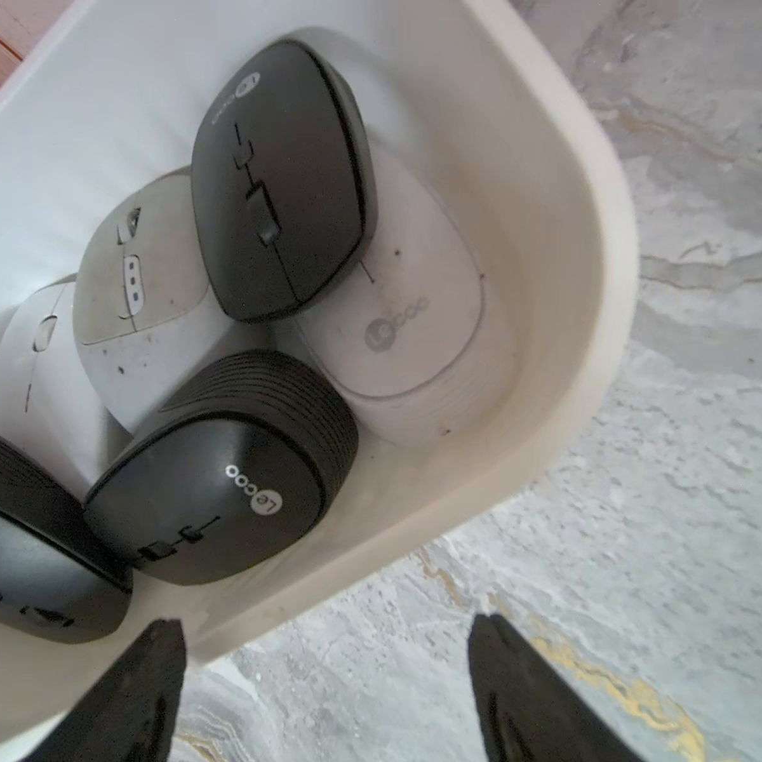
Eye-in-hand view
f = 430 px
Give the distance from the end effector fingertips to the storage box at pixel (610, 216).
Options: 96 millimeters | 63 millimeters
96 millimeters
